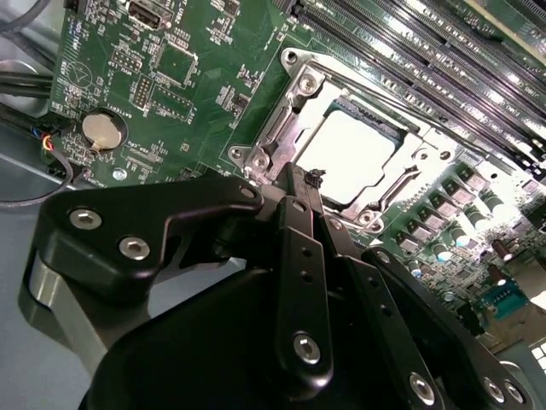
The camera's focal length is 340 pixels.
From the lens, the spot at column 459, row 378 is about 0.081 metres away.
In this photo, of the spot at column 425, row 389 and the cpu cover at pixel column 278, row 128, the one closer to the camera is the spot at column 425, row 389.
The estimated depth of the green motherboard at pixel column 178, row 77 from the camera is 0.161 metres.
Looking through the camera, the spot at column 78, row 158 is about 0.189 metres away.
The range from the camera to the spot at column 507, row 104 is 0.157 metres.
